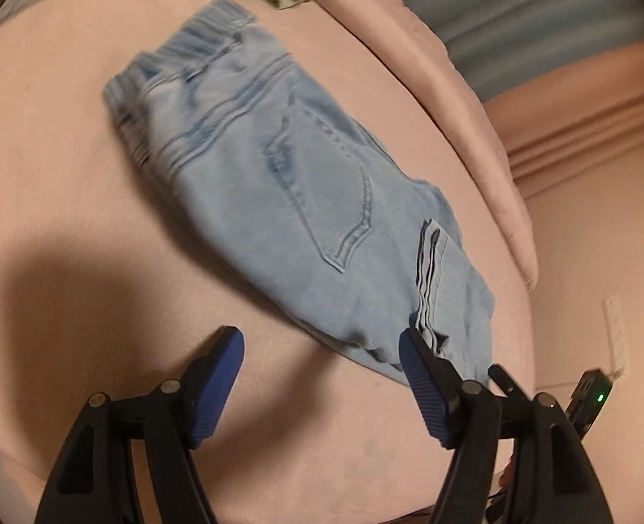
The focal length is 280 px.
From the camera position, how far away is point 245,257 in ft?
0.31

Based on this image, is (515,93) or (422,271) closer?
(422,271)

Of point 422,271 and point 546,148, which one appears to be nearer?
point 422,271

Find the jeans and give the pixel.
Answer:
[306, 201]

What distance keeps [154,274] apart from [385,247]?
0.13m

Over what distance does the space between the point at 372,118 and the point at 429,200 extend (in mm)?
98

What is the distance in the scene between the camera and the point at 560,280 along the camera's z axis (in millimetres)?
1032

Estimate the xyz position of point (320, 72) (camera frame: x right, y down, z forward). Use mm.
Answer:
(-1, -167, 203)

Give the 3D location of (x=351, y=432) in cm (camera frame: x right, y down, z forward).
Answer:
(1.4, 8.4, 11.8)

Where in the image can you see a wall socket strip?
(616, 327)

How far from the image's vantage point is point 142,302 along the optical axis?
76 mm

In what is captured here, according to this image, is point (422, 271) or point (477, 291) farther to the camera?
point (477, 291)

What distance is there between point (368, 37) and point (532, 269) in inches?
37.75

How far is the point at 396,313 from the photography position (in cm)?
15.9

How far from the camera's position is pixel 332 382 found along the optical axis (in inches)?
4.73

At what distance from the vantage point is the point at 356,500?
0.342 feet

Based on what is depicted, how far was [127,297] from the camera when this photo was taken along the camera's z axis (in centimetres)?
7.2

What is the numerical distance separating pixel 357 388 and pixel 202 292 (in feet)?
0.29

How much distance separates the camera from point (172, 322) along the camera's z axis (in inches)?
3.19
